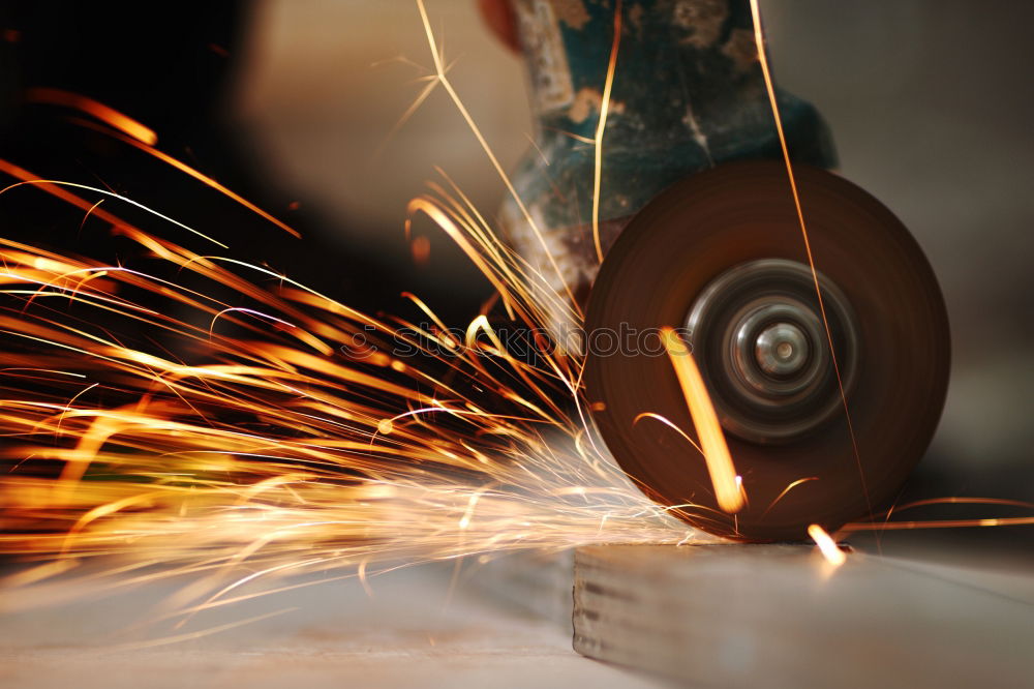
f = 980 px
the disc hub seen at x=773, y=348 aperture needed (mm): 54
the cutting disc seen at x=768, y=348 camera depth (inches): 11.4
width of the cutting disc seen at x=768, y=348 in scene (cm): 11.2
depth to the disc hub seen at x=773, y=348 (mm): 289
